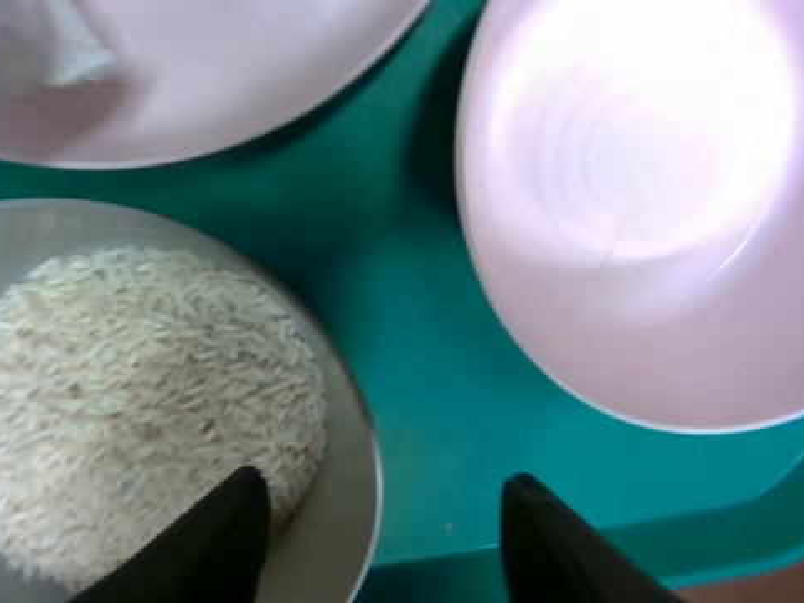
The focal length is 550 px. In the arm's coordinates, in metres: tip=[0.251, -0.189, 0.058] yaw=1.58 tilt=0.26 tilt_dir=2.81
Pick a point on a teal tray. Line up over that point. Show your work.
Teal tray: pixel (327, 198)
Going straight down, the gripper lands at: (363, 372)
Gap right in the picture: about -0.010 m
Gap up in the picture: about 0.050 m
Picture right, in the arm's axes = (cos(yaw), sin(yaw)) = (cos(1.58), sin(1.58)) = (-0.009, 1.000)
Picture up, in the arm's axes = (-sin(yaw), cos(yaw)) = (-1.000, -0.009)
Move = gap right * picture right + gap up * picture up = -0.010 * (-0.009, 1.000) + 0.050 * (-1.000, -0.009) = (-0.050, -0.010) m
Goal = tip + move = (0.251, -0.189) + (-0.050, -0.010) = (0.201, -0.199) m
Distance to move = sqrt((-0.050)^2 + (-0.010)^2) = 0.051 m
Lined up to begin with (within 0.02 m)? 0.051 >= 0.02, so no
